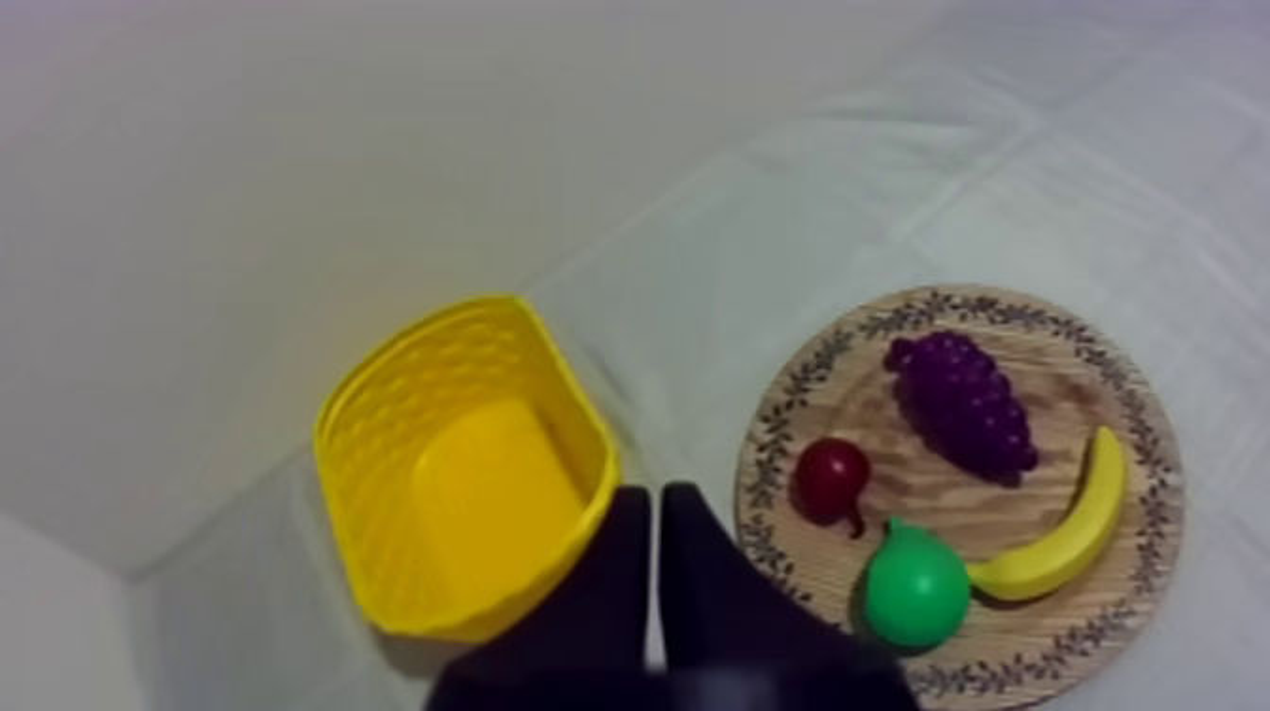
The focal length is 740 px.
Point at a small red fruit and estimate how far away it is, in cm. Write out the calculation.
Pixel: (830, 477)
Endpoints: (790, 478), (863, 490)
Span in pixels = √((863 - 790)² + (490 - 478)²) = 74 px
Physical span ≈ 4.9 cm
Depth = focal length · physical span / span in pixels = 740 · 4.9 / 74 = 49.0 cm
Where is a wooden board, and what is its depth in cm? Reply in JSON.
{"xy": [1087, 369], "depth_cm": 47.3}
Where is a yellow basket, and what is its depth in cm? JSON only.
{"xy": [360, 473], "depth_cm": 52.6}
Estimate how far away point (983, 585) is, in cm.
41.0
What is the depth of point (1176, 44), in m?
0.658
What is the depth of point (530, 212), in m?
0.643
